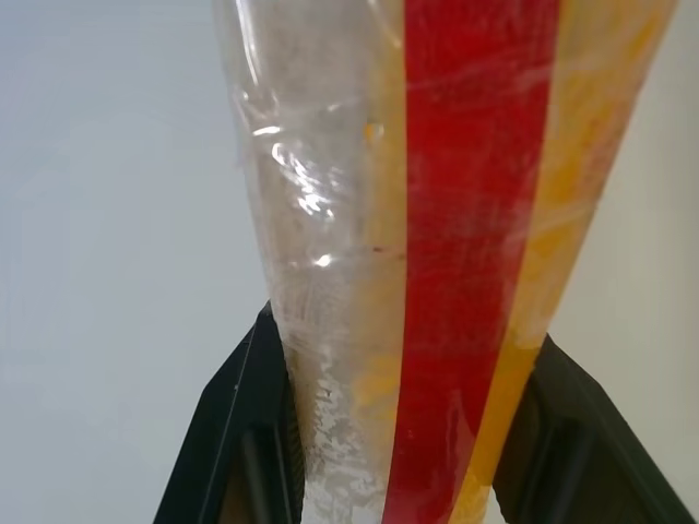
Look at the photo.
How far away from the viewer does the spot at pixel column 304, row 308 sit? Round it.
That's 7 centimeters.
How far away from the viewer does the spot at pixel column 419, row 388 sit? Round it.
That's 6 centimeters.
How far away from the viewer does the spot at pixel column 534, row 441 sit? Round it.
That's 6 centimeters.
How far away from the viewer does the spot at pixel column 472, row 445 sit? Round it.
That's 7 centimeters.
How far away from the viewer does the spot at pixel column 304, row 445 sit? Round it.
That's 7 centimeters.
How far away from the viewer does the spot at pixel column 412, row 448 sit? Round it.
That's 7 centimeters.
